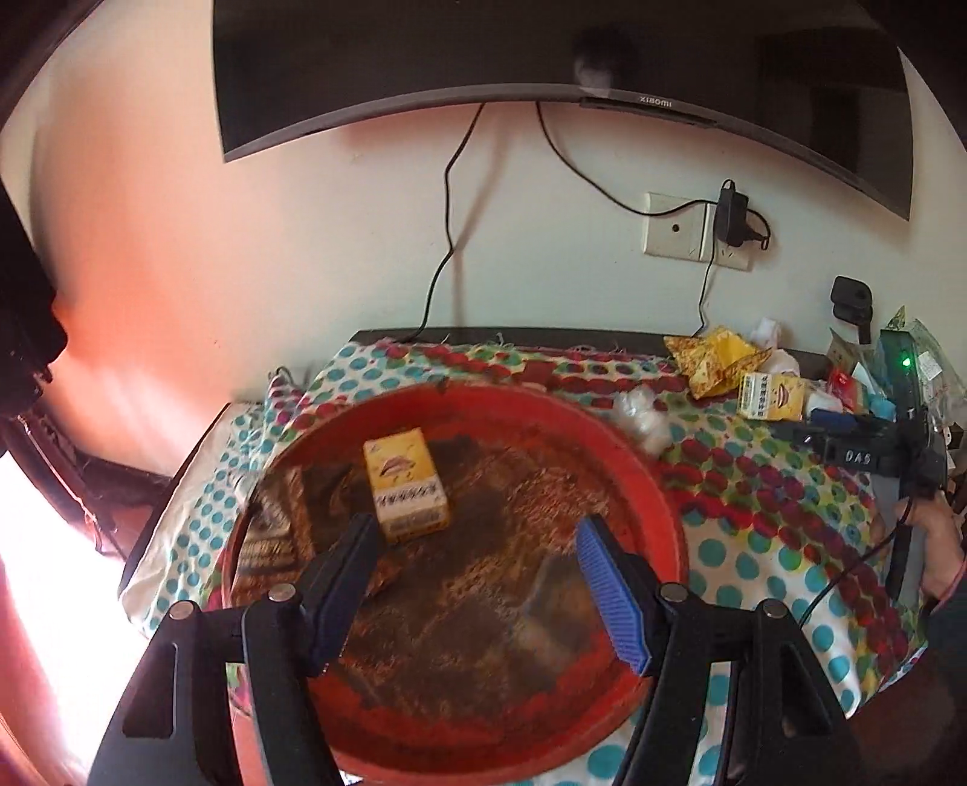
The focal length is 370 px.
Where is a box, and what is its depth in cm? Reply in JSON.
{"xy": [404, 481], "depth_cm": 27.2}
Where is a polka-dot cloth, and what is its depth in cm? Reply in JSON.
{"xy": [773, 522], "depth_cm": 24.2}
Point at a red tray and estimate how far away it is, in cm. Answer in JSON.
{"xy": [562, 716], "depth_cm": 16.4}
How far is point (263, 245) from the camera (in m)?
0.46
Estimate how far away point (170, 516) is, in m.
0.44
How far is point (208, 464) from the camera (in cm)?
53.4
